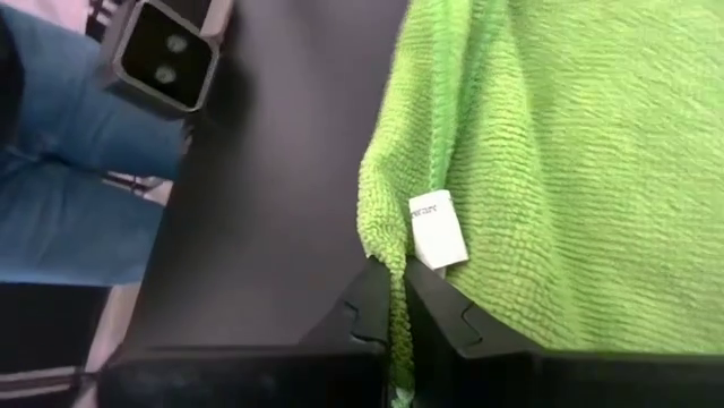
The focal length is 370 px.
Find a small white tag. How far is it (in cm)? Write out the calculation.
Location: (441, 251)
Edge pixels: (424, 194), (445, 266)
Size in pixels = sqrt((445 - 424)^2 + (266 - 194)^2) = 75 px
Real size: about 2.1 cm
Distance = focal length * real size / size in pixels = 370 * 2.1 / 75 = 10.4 cm
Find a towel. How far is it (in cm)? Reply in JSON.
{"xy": [551, 115], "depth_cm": 11.1}
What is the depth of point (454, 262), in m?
0.102
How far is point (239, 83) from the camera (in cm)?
20.3
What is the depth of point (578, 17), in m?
0.115
